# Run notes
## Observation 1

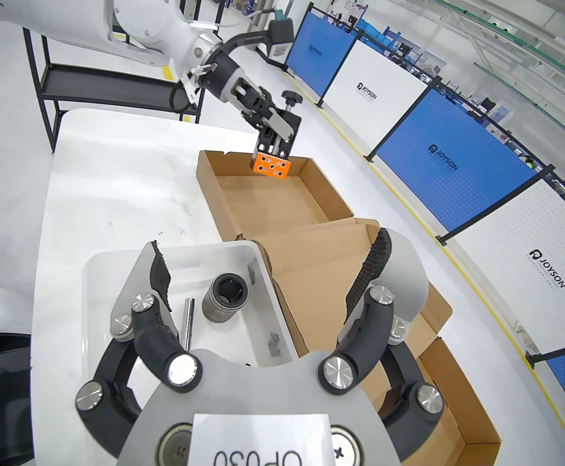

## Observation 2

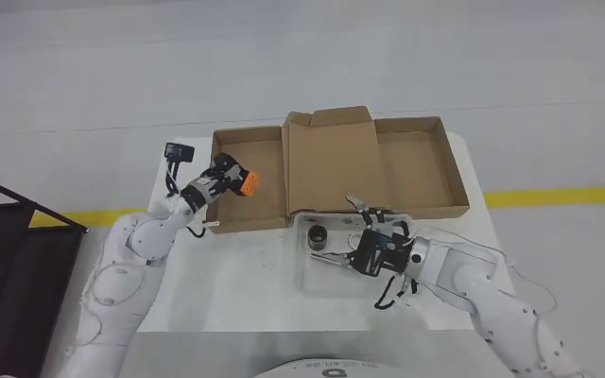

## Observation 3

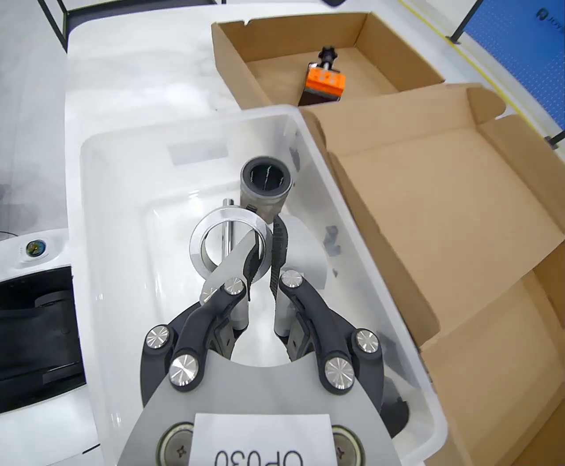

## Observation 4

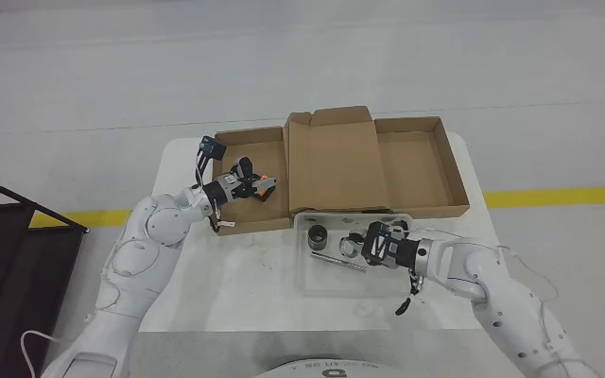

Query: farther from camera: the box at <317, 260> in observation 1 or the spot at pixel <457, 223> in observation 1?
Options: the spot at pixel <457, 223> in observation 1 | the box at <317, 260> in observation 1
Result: the spot at pixel <457, 223> in observation 1
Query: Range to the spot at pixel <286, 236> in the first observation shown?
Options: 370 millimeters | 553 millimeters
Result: 370 millimeters
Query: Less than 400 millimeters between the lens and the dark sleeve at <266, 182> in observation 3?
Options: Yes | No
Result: Yes
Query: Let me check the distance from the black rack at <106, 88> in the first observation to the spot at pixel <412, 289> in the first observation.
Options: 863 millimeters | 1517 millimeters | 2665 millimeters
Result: 1517 millimeters
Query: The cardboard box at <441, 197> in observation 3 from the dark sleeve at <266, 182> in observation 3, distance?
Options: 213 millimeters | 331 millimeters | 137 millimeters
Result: 213 millimeters
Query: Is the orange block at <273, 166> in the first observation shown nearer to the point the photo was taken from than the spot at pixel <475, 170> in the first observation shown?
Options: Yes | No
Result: Yes
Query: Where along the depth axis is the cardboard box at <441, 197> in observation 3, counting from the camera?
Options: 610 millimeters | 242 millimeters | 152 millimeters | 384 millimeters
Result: 242 millimeters
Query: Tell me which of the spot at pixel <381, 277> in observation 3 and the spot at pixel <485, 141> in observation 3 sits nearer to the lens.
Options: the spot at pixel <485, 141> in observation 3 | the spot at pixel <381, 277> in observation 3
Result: the spot at pixel <381, 277> in observation 3
